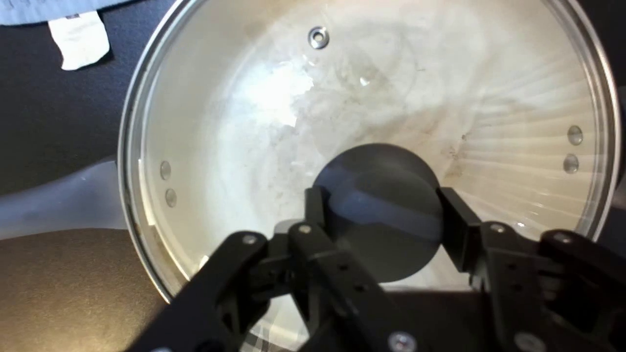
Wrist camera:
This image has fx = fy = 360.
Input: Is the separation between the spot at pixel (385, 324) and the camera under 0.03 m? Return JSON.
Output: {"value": false}
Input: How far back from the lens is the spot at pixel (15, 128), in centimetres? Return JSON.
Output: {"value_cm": 26.8}
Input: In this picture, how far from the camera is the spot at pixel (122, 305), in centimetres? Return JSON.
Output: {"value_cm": 31.2}
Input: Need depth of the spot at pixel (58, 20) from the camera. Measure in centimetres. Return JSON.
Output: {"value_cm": 24.5}
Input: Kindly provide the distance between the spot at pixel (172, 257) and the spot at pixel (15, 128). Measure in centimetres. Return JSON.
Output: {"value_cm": 17.2}
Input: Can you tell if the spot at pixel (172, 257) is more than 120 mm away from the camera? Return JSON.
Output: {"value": true}
